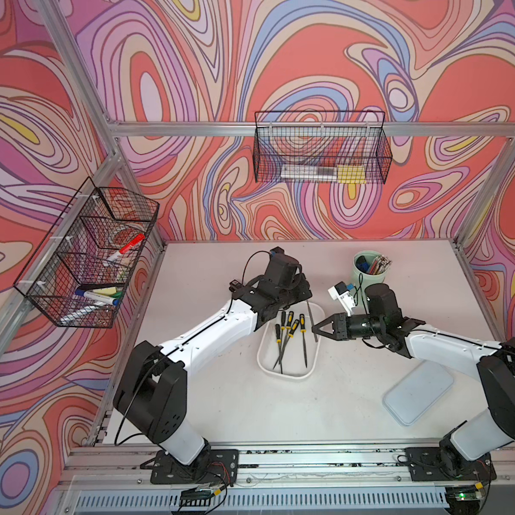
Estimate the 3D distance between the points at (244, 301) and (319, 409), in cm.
42.4
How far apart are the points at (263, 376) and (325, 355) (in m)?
0.195
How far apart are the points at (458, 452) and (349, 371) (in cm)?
32.7
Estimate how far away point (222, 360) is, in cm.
93.2
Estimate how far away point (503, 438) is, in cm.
51.4
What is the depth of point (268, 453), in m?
0.785
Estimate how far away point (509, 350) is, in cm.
50.5
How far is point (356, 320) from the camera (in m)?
0.764
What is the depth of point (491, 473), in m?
0.739
